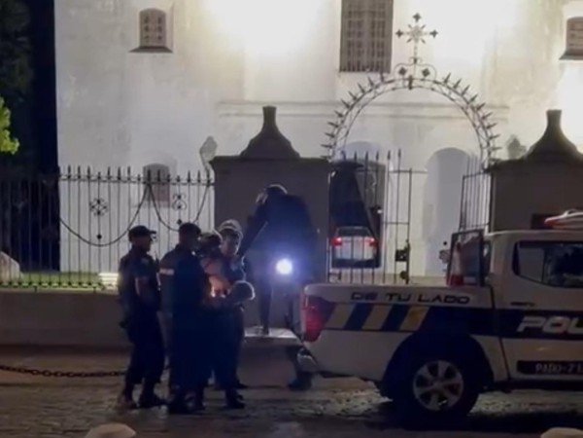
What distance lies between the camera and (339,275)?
1616cm

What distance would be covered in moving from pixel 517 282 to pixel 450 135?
1569cm

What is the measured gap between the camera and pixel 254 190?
1276 cm

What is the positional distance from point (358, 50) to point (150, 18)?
575 centimetres

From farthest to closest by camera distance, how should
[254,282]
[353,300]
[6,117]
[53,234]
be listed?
[6,117], [53,234], [254,282], [353,300]

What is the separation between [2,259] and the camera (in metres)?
14.4

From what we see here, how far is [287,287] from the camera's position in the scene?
12.2 m

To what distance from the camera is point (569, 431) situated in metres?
4.61

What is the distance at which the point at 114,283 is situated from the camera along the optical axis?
1518 centimetres

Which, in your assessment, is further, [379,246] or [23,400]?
[379,246]

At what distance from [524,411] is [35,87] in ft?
68.3

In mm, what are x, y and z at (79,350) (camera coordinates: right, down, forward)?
(-3037, 1883, 12578)

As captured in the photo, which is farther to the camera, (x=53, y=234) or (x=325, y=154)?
(x=325, y=154)

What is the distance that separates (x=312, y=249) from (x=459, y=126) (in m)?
12.9

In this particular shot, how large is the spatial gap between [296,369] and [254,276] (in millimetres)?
2352

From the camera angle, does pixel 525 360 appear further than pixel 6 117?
No

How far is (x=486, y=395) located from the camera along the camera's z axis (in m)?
9.98

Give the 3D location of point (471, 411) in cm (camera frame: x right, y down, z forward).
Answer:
(188, 200, 915)

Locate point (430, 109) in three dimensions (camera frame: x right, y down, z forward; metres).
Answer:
(3.76, -2.95, 23.70)

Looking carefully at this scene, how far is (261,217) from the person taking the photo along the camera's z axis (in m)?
11.1

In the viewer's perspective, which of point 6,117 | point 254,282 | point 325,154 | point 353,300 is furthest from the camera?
point 325,154

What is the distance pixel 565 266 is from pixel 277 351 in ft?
13.8

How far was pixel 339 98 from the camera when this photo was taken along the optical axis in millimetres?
23719
